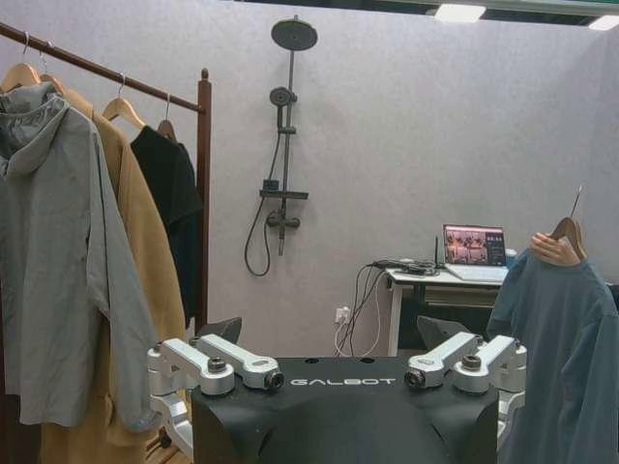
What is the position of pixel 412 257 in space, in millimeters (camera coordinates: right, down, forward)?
(621, 134, 2330)

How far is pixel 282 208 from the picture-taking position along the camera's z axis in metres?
2.230

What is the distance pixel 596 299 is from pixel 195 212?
3.205 ft

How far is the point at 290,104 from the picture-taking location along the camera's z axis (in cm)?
219.5

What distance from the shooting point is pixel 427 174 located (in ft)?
7.494

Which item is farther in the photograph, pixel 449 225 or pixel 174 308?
pixel 449 225

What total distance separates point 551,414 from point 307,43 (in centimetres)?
181.8

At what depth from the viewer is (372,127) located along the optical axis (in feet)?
7.387

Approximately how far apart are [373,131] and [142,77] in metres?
1.374

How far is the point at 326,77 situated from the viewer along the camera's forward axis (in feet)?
7.284

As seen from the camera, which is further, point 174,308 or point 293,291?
point 293,291

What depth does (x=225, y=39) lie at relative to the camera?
2.188 metres

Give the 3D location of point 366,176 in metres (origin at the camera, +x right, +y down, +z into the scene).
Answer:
(0.329, -0.355, 2.278)

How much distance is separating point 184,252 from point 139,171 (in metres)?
0.629

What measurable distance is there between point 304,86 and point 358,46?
1.274 feet

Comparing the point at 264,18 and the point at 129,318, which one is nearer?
the point at 129,318

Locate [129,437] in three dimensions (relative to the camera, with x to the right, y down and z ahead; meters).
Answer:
(-0.354, 0.394, 0.736)

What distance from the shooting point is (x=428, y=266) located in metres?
2.052

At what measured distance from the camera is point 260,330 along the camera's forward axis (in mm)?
2354

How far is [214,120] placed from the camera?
2218 mm

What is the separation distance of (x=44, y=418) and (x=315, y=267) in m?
1.652
